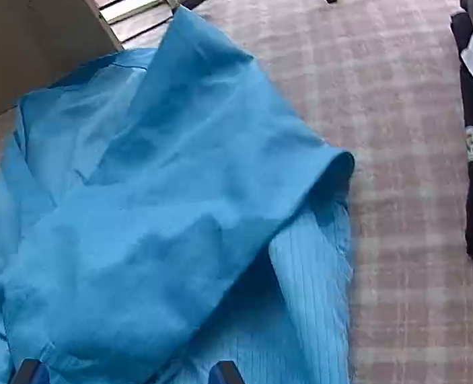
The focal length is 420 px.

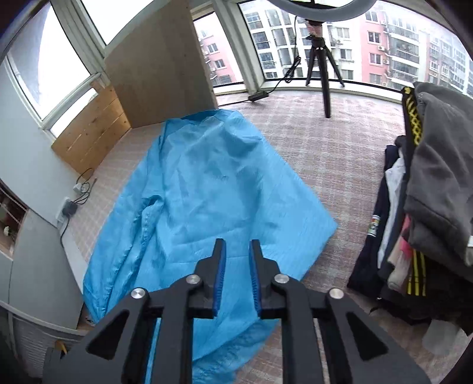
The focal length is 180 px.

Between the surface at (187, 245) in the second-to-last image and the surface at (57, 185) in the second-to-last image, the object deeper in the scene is the surface at (57, 185) in the second-to-last image.
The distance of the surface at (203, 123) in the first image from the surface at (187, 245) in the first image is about 0.141 meters.
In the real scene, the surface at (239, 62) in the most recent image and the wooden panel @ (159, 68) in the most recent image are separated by 0.256 meters, point to point.
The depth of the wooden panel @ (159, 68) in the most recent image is 0.447 meters.
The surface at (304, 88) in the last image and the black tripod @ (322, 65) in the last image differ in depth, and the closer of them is the black tripod @ (322, 65) in the last image.
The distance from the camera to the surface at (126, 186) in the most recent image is 0.431 meters.
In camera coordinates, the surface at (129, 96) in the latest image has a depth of 0.600 meters.
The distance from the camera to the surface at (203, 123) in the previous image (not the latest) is 0.388 meters.
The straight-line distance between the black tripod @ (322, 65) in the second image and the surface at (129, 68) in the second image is 0.656 meters.
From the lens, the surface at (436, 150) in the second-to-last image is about 0.316 meters away.
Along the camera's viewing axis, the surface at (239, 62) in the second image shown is 0.440 meters out.
